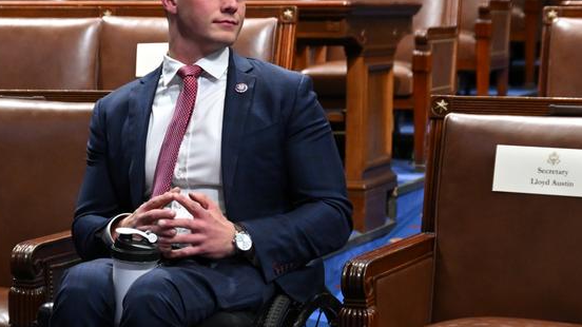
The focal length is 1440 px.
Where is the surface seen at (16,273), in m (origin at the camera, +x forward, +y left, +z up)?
(2.60, 0.50, -0.20)

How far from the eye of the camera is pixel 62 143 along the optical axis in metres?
3.03

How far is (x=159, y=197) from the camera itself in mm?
2378

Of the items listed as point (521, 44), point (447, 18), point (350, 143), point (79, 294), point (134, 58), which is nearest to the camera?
point (79, 294)

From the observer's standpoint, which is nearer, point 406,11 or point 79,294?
point 79,294

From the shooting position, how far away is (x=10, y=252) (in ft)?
9.99

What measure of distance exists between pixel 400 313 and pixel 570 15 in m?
1.31

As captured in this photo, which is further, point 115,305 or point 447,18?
point 447,18

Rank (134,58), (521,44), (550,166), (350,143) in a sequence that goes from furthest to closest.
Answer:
1. (521,44)
2. (350,143)
3. (134,58)
4. (550,166)

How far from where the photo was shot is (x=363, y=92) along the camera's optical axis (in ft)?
15.0

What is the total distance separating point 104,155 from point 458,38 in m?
3.42

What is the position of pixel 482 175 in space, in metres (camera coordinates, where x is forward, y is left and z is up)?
(2.79, -0.37, -0.02)

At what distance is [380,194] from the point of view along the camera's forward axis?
4.65 m

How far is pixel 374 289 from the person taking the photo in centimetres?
251

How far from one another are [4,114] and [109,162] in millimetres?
556

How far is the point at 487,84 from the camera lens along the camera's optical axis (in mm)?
5995

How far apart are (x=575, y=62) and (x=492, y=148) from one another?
2.89 feet

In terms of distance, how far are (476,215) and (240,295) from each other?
61 centimetres

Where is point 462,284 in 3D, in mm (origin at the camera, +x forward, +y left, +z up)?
(2793, -331, -234)

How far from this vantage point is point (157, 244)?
2.40 metres

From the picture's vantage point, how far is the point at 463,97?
291 centimetres

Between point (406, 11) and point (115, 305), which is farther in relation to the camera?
point (406, 11)

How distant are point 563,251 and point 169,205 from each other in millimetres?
766
